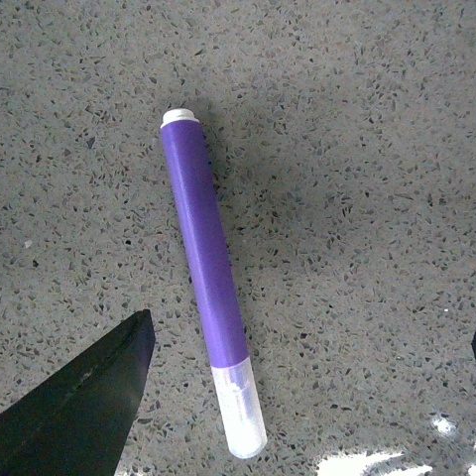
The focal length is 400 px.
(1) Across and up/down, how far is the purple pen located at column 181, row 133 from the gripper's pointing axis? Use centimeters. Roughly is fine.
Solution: 4 centimeters to the left and 3 centimeters up.
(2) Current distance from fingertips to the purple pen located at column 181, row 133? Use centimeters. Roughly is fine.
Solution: Roughly 9 centimeters.
